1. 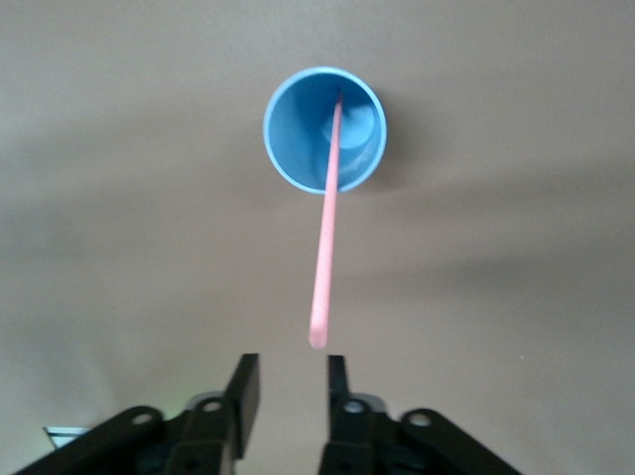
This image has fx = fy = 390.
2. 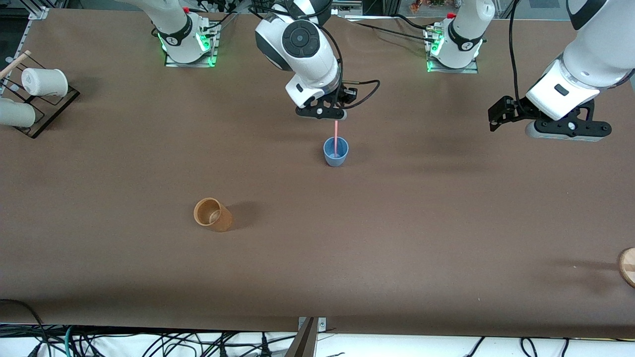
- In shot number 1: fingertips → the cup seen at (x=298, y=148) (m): 0.188
